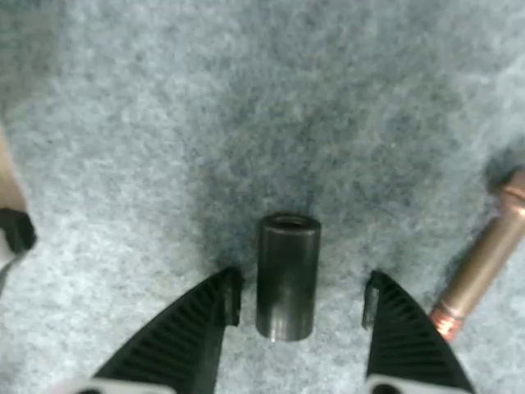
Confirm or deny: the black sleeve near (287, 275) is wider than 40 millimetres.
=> no
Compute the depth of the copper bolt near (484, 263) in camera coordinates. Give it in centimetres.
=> 12.0 centimetres
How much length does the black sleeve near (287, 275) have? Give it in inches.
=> 1.7 inches
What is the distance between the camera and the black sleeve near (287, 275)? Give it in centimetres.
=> 11.6 centimetres
